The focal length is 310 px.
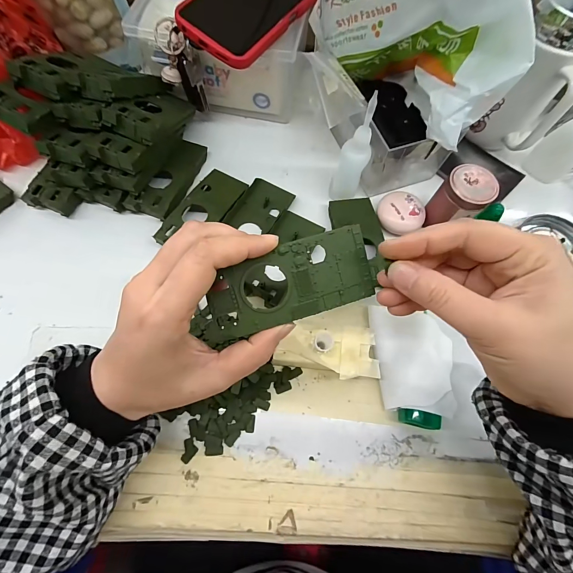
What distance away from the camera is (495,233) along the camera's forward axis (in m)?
0.158

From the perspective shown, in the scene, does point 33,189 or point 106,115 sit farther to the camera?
point 33,189

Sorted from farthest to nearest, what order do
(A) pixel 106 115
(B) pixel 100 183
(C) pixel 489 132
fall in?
(C) pixel 489 132 > (B) pixel 100 183 > (A) pixel 106 115

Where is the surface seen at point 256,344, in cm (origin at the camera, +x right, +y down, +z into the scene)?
(-1.7, 3.4, 18.4)

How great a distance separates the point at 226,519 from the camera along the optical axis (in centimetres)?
23.8

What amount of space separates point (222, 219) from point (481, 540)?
0.347 metres

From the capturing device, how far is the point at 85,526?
19.6 centimetres

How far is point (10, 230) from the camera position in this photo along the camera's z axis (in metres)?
0.323

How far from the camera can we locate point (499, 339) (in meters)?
0.152

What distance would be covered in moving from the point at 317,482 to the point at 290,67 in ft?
1.329

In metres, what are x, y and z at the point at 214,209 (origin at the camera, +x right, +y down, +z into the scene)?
(-0.074, -0.079, 0.319)

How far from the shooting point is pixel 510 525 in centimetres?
23.7

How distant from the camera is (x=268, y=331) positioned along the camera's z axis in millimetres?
186

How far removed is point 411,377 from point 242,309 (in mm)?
164

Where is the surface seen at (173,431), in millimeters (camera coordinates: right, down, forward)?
(-94, 120, 258)

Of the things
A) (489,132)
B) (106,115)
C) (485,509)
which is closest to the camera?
(485,509)

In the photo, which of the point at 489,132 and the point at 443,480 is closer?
the point at 443,480

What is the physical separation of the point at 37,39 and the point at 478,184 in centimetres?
44.3

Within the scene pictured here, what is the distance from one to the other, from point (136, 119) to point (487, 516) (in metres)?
0.445

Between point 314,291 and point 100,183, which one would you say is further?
point 100,183

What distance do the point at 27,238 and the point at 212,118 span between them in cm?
24.7

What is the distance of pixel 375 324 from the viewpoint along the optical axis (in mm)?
291

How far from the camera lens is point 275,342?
7.40 inches
